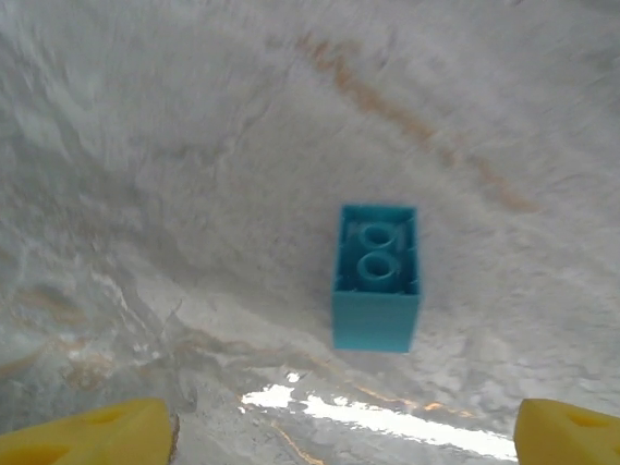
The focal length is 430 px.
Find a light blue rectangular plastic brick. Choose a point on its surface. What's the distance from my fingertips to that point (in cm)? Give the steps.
Where the fingertips would meet: pixel (341, 422), depth ≈ 9.3 cm
Light blue rectangular plastic brick: pixel (377, 293), depth ≈ 14.9 cm
Forward = object depth - fingertip depth = 14.9 - 9.3 = 5.6 cm
Right of the fingertips ≈ 1.3 cm
Down from the fingertips ≈ -2.4 cm
Straight-line distance = √(forward² + right² + down²) = √(5.6² + 1.3² + (-2.4)²) = 6.2 cm
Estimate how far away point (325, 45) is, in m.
0.185
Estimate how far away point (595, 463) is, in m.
0.065
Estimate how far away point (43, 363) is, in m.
0.198
